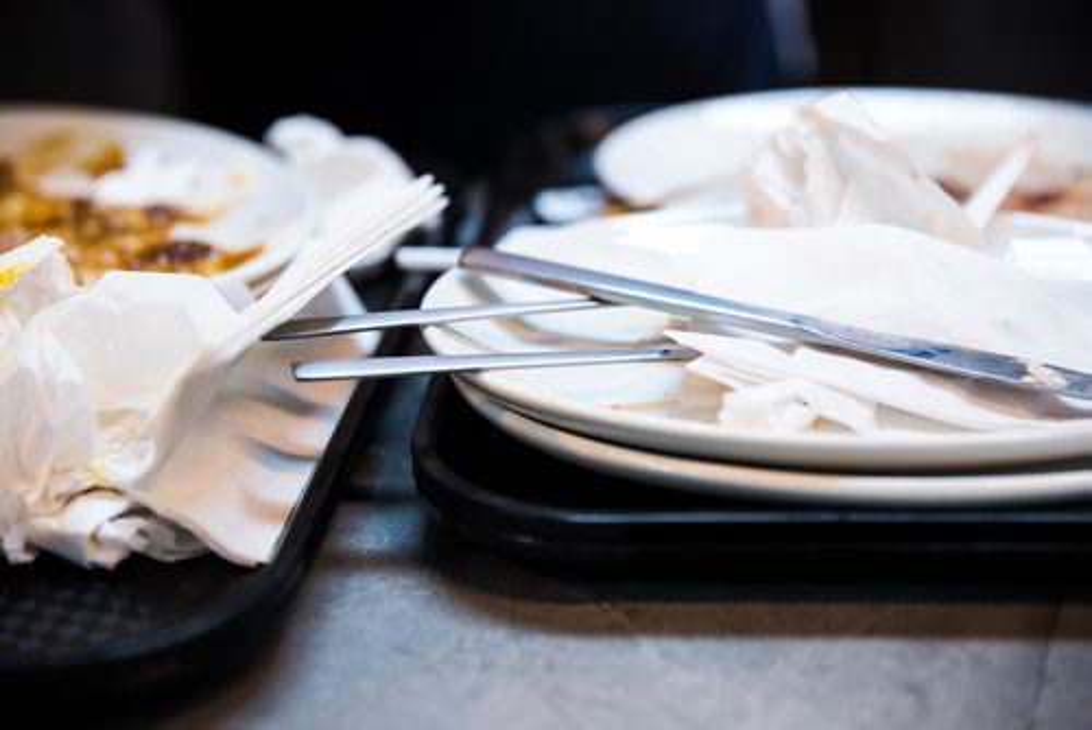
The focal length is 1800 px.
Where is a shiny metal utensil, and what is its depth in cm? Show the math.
Location: (477, 361)
Edge pixels: (293, 370), (695, 352)
Size in pixels = √((695 - 293)² + (370 - 352)²) = 402 px
Real size ≈ 13.5 cm
Depth = focal length · real size / size in pixels = 1800 · 13.5 / 402 = 60.4 cm
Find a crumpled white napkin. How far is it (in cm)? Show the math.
Location: (846, 178)
Edge pixels: (754, 154), (981, 234)
Size in pixels = √((981 - 754)² + (234 - 154)²) = 241 px
Real size ≈ 9.3 cm
Depth = focal length · real size / size in pixels = 1800 · 9.3 / 241 = 69.5 cm
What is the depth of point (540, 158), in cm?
91.8
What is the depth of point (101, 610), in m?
0.544
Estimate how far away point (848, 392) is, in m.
0.586
